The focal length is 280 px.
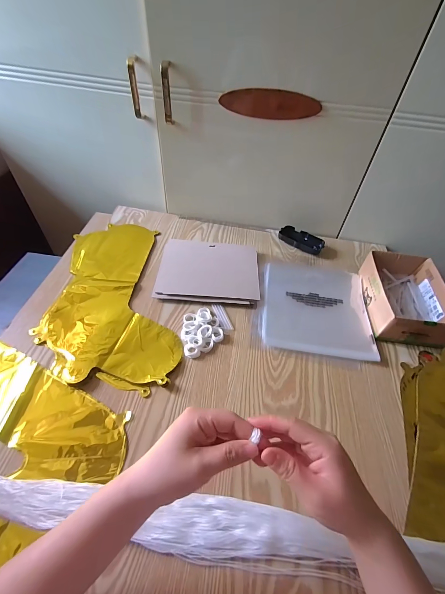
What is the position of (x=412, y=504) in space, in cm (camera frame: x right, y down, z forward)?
(24.6, 27.0, 35.8)

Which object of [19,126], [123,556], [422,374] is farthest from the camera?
[19,126]

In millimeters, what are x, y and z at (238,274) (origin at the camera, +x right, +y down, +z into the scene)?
(34, -48, 599)

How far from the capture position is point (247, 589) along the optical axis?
0.299 meters

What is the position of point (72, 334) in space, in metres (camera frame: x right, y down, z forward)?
(-0.262, 0.066, 0.482)

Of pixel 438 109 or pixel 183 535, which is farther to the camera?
pixel 438 109

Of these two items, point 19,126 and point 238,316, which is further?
point 19,126

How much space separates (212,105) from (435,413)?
685 mm

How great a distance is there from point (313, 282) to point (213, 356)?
28.4cm

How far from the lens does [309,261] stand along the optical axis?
668 mm

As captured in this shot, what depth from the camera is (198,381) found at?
1.472ft

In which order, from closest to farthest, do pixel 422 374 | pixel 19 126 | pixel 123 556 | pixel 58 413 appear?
pixel 123 556, pixel 58 413, pixel 422 374, pixel 19 126

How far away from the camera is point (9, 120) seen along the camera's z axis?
2.286 feet

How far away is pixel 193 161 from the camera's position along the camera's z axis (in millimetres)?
646

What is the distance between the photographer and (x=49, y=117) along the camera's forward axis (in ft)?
2.278

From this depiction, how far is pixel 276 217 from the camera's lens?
2.416ft

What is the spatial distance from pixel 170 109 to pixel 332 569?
30.24 inches

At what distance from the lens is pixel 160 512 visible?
13.09 inches

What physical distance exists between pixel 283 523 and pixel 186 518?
0.115 metres

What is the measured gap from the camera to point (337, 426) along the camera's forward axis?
1.362ft

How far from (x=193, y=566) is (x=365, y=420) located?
0.985 ft

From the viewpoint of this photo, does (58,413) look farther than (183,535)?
Yes

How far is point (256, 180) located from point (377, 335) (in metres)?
0.451
